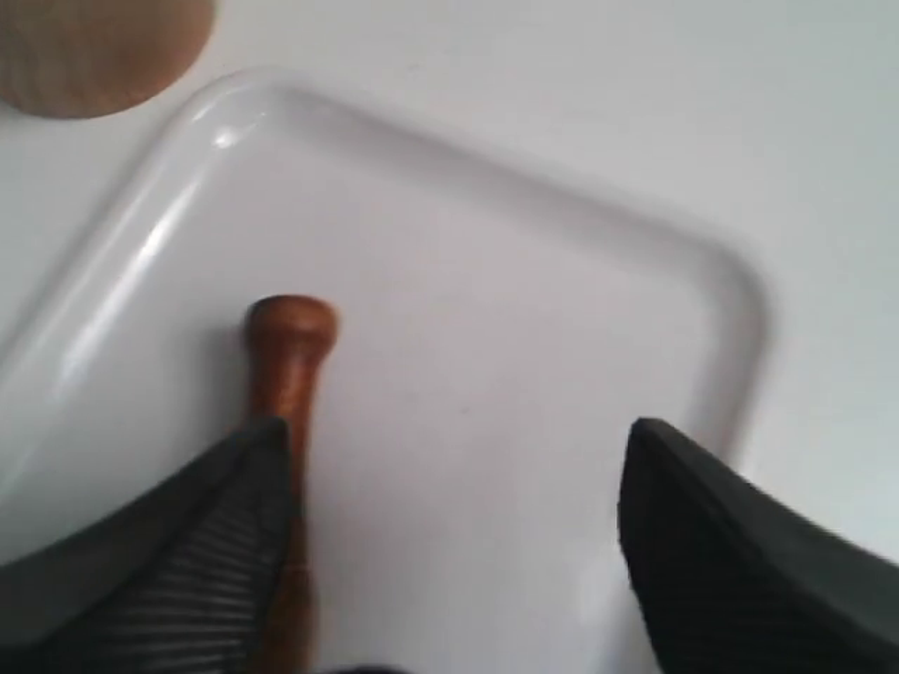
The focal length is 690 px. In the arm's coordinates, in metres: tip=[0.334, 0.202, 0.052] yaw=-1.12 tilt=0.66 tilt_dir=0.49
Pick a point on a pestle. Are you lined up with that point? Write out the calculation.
Pestle: at (291, 353)
Spot straight below the gripper: (454, 512)
Error right in the image ≈ -0.043 m
Error up in the image ≈ 0.039 m
Image right, in the arm's axes = (cos(yaw), sin(yaw)) = (cos(-1.12), sin(-1.12)) = (0.436, -0.900)
Image up, in the arm's axes = (-sin(yaw), cos(yaw)) = (0.900, 0.436)
Move = error right * image right + error up * image up = -0.043 * (0.436, -0.900) + 0.039 * (0.900, 0.436) = (0.016, 0.056) m
Goal = tip + move = (0.334, 0.202) + (0.016, 0.056) = (0.350, 0.258) m
Distance to move = sqrt(0.016^2 + 0.056^2) = 0.058 m
Lined up (within 0.02 m)? 0.058 >= 0.02, so no
